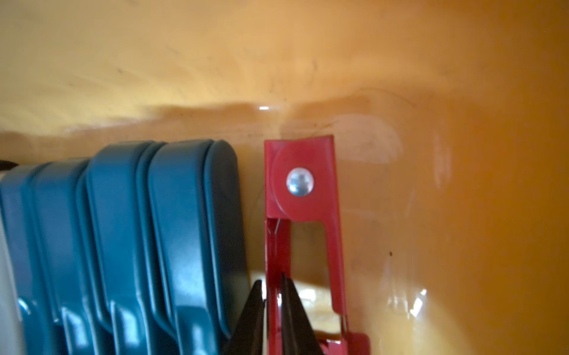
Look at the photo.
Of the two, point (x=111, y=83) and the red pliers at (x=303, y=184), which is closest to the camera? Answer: the red pliers at (x=303, y=184)
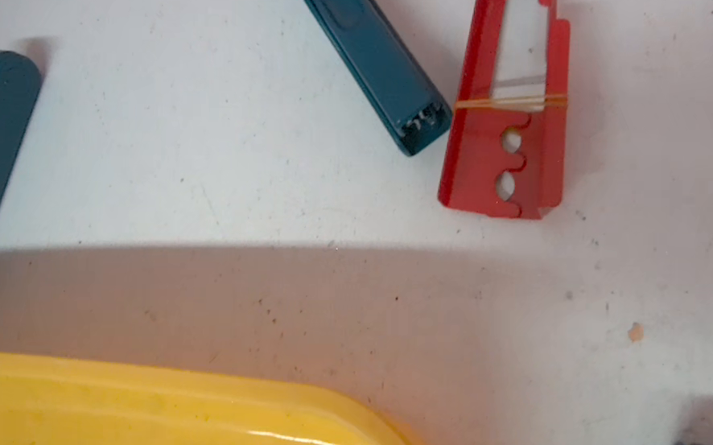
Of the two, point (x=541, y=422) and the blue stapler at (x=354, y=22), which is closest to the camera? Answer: point (x=541, y=422)
